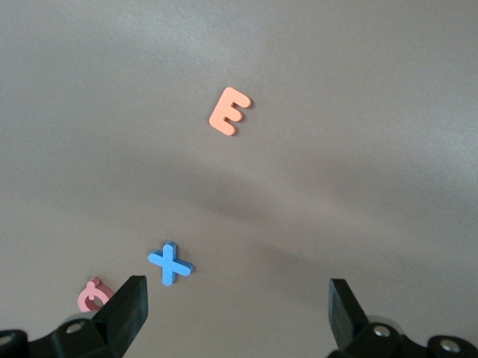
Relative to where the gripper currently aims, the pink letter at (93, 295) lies 0.138 meters to the left and 0.055 meters down.
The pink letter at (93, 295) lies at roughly 0.276 meters from the camera.
